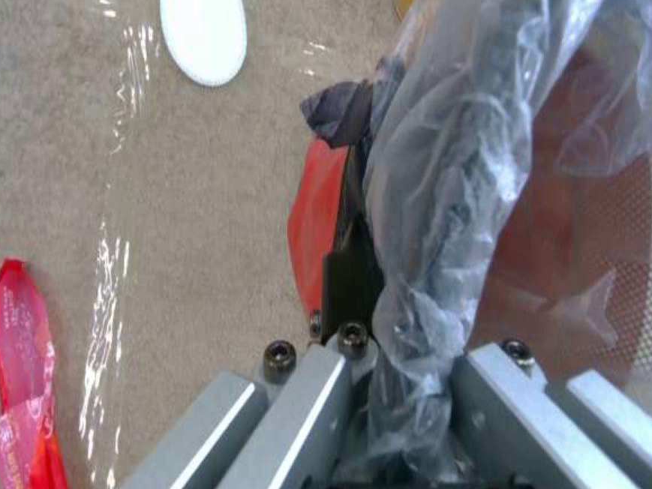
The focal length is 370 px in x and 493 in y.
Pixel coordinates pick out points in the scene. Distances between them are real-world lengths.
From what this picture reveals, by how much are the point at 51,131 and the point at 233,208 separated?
0.699ft

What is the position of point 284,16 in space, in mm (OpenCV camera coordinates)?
(-63, -265, 562)

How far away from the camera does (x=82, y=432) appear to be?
38.8cm

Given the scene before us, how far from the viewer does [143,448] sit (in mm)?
406

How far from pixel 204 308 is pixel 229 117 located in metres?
0.198

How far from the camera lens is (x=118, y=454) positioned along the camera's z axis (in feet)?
1.302

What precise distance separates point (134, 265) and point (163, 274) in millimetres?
32

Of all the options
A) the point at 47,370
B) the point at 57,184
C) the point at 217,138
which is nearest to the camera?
the point at 47,370

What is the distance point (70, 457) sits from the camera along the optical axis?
382 mm

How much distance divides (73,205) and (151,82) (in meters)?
0.149

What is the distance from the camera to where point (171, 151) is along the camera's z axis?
46.9cm

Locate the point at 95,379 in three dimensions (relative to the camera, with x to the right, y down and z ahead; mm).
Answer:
(-250, 110, 400)

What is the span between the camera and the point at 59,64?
43.9 centimetres

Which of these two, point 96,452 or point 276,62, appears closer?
point 96,452

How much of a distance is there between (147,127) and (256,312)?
0.223 meters

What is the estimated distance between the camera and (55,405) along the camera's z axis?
38.5 cm

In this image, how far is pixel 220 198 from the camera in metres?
0.481

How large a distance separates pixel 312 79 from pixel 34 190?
0.369m

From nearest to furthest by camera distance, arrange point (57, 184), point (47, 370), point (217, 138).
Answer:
point (47, 370) → point (57, 184) → point (217, 138)

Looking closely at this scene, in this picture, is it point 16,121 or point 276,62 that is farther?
point 276,62

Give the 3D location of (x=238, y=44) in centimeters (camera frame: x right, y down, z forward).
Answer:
(-12.4, -21.4, 51.9)

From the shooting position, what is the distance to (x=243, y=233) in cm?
48.4

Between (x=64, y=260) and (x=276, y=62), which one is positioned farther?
(x=276, y=62)
